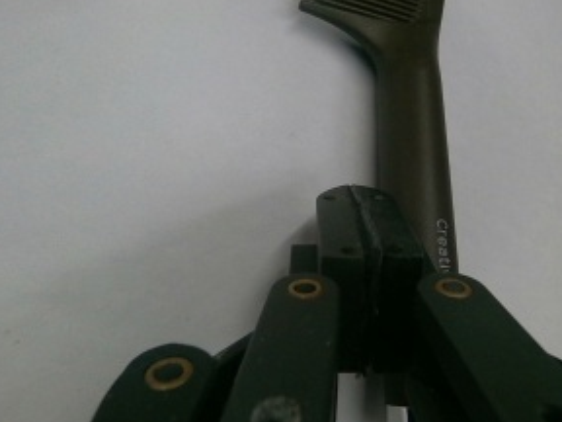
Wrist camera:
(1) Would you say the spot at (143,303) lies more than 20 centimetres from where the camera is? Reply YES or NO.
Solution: NO
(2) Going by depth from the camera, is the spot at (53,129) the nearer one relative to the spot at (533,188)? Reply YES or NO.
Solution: YES
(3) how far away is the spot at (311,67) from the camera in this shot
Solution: That's 12.5 centimetres.
